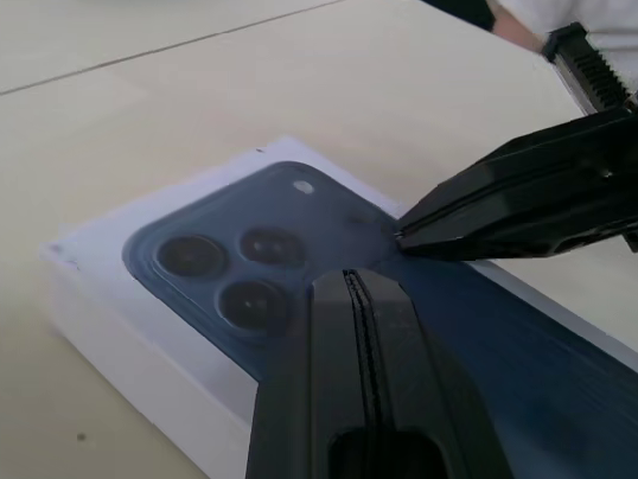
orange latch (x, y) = no orange latch visible
pixel <68, 273>–pixel <204, 326> distance (metres) = 0.03
can see the white box = yes
